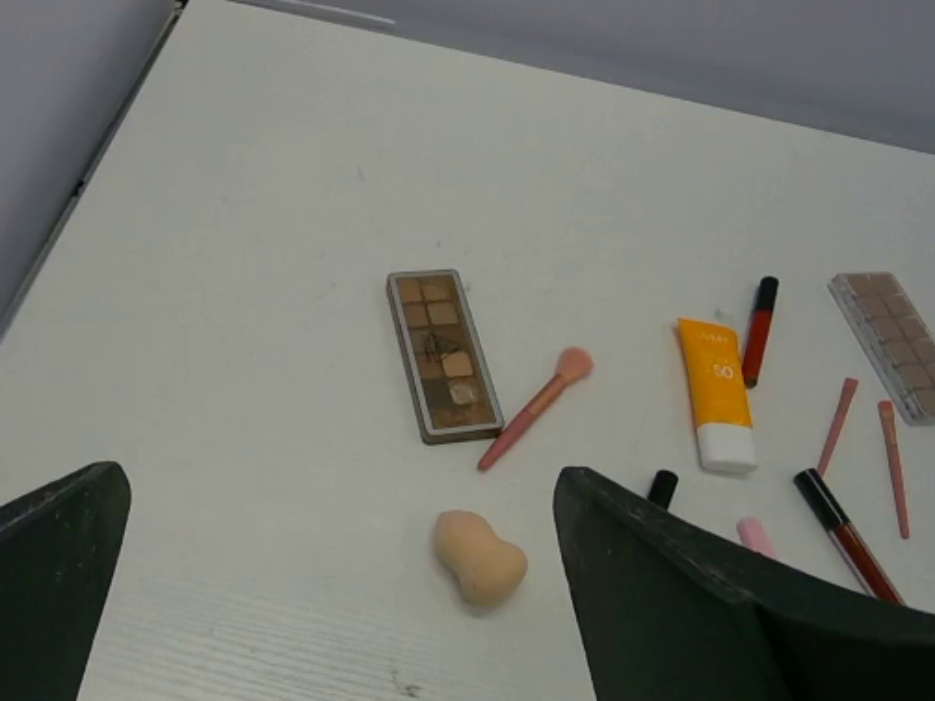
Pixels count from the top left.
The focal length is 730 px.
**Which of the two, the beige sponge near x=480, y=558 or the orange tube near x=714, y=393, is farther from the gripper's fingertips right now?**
The orange tube.

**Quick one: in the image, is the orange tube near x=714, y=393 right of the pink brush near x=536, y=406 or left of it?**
Right.

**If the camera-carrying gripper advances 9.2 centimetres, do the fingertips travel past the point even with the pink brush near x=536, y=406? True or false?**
False.

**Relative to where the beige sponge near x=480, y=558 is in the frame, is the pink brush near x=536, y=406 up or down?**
Up.

